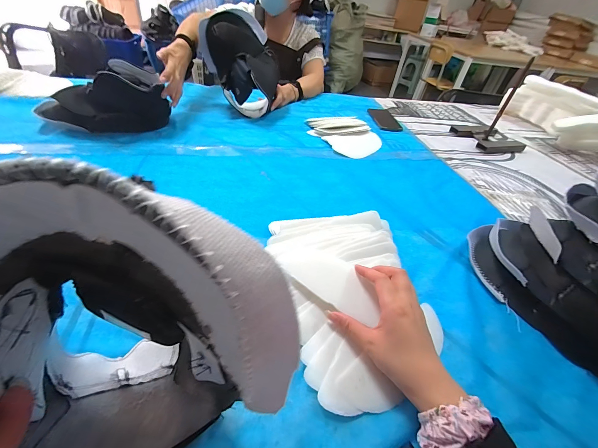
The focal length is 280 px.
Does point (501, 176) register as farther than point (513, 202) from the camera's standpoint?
Yes

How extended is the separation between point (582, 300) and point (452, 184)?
14.22 inches

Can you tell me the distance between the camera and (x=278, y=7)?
0.985 m

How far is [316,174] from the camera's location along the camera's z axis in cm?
59.9

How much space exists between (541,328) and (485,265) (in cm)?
11.1

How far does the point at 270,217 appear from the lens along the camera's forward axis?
49.4 cm

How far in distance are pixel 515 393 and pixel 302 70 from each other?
1.150 meters

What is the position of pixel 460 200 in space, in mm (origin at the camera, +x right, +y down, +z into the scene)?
(352, -51, 603)

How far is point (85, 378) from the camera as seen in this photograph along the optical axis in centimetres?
24.9

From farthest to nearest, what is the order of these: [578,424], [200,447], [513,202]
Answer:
1. [513,202]
2. [578,424]
3. [200,447]

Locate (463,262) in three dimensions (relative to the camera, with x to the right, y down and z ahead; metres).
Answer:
(0.274, 0.065, 0.461)

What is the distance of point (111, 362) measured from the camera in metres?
0.282

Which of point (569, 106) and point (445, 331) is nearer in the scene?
point (445, 331)

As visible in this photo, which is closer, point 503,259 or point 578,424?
point 578,424

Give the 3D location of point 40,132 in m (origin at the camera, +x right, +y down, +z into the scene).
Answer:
(-0.582, -0.207, 0.622)

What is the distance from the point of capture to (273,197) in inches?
20.95

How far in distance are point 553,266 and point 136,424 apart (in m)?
0.515

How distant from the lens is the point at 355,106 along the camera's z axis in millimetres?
963

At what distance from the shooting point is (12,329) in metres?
0.138

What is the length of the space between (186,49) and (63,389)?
29.99 inches

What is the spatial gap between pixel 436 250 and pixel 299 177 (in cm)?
29.6

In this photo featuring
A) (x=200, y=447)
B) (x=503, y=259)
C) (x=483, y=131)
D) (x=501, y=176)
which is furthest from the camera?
(x=483, y=131)

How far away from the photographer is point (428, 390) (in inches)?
10.10
